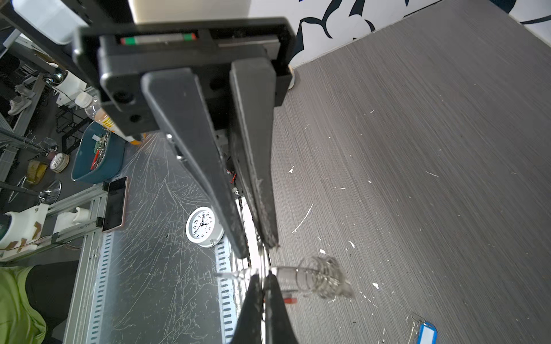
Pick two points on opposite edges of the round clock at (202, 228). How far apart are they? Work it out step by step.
True size ≈ 9.2 cm
Edge pixels: (193, 211), (212, 246)
Size in the image = √((212 − 193)² + (246 − 211)²) = 40 px
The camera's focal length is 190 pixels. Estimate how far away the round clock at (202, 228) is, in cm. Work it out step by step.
Distance from the camera = focal length × true size / size in the image = 190 × 9.2 / 40 = 43.7 cm
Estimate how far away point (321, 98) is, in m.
0.55
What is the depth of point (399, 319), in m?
0.33
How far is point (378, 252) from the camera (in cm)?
37.4
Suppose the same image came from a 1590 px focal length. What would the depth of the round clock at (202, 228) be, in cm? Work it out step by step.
Distance from the camera = focal length × true size / size in the image = 1590 × 9.2 / 40 = 365.7 cm
